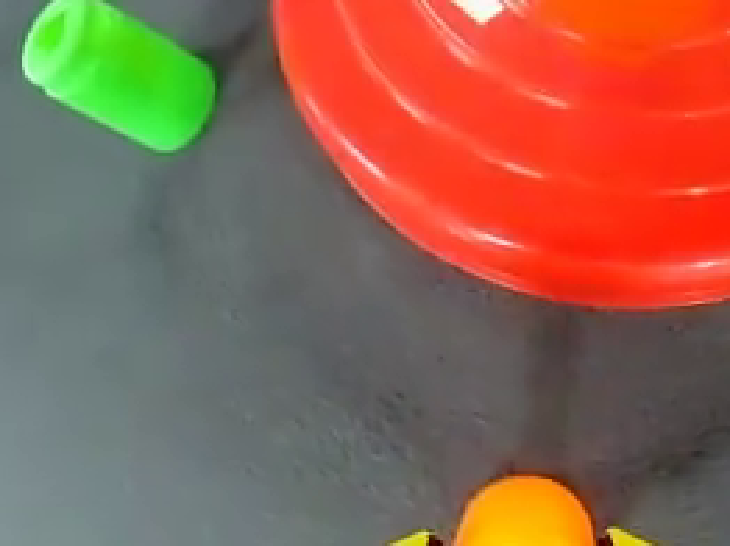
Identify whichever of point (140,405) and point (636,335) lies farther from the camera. point (140,405)
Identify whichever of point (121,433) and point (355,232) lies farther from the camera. point (121,433)
